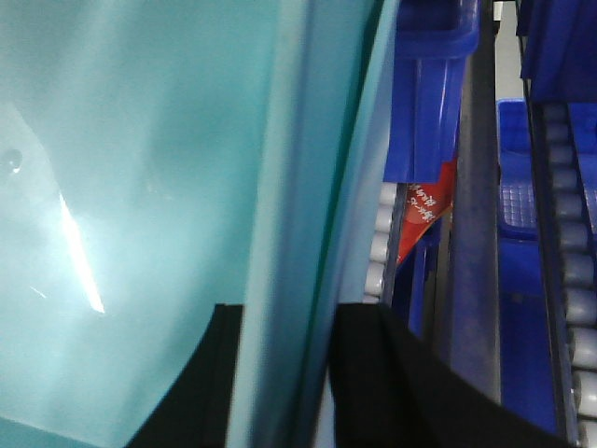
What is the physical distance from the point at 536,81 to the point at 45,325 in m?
0.49

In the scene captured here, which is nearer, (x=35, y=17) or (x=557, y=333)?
(x=35, y=17)

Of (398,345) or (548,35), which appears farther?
(548,35)

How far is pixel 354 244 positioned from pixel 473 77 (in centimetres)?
45.5

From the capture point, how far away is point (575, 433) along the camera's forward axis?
1.034 ft

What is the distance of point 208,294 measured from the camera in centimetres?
20.8

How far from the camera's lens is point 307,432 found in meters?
0.10

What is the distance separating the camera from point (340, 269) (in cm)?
10.9

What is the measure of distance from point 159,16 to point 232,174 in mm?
80

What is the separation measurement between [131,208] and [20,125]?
6.5cm

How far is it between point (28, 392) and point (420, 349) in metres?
0.21

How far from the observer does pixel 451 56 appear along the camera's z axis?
314 mm

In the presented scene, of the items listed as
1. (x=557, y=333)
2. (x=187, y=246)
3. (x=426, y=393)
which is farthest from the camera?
(x=557, y=333)

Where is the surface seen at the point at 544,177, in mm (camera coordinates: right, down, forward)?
(238, -30, 457)

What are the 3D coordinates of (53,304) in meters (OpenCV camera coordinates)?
(-0.114, 0.045, 0.217)

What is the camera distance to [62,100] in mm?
216

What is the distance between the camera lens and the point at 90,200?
0.22 m

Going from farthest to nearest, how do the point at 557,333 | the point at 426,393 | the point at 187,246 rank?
the point at 557,333 → the point at 187,246 → the point at 426,393

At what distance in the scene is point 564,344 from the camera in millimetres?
355

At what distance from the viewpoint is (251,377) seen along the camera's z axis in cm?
7.9

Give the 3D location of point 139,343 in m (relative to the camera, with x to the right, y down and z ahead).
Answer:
(-0.073, 0.061, 0.213)

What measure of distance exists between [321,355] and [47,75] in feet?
0.63

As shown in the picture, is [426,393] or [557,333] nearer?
[426,393]
